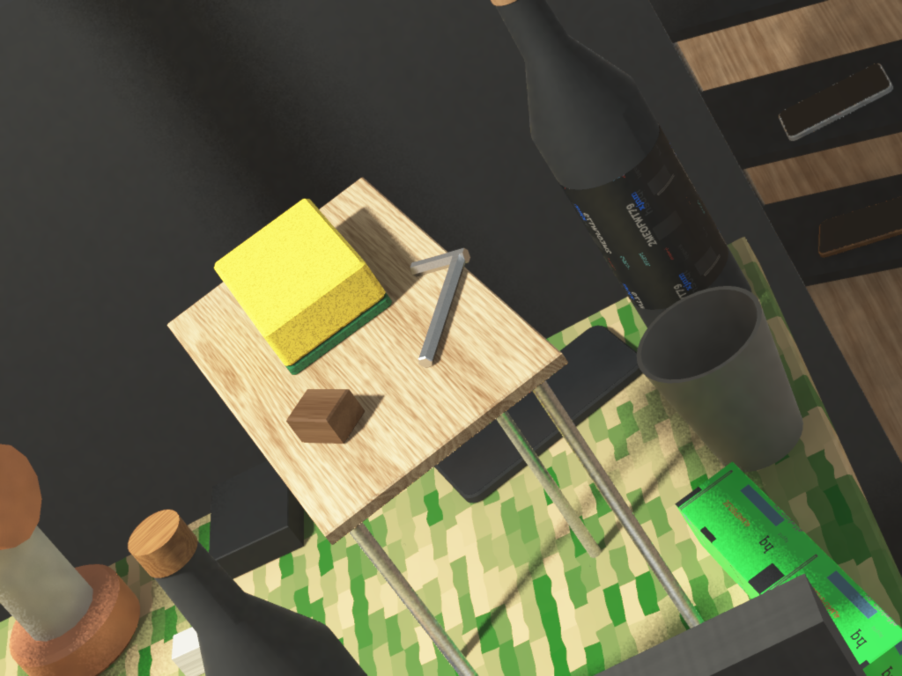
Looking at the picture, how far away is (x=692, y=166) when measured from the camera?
6.195 ft

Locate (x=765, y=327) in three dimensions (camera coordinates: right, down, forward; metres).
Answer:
(0.191, -0.006, 1.309)

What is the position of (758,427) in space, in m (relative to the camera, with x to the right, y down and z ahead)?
(0.189, 0.055, 1.325)

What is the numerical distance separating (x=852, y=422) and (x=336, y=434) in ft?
3.66

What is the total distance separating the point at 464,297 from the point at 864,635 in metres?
0.29

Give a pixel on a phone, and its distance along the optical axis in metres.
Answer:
[576, 391], 1.490 metres

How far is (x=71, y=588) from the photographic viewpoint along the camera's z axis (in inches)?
60.34

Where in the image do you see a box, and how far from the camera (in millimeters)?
[254,520], 1543 millimeters

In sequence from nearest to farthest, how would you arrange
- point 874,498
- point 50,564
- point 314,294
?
point 314,294, point 50,564, point 874,498

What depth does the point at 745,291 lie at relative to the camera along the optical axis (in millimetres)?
1329

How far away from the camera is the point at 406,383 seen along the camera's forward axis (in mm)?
1055

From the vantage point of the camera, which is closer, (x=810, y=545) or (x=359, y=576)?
(x=810, y=545)

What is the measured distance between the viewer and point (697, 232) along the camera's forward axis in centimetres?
143.1

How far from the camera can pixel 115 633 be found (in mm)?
1536

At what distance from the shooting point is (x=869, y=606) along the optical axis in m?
1.16

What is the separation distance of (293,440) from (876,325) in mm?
1785

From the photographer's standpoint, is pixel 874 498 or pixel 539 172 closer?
pixel 539 172

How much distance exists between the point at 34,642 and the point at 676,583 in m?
0.60

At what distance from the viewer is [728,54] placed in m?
3.41
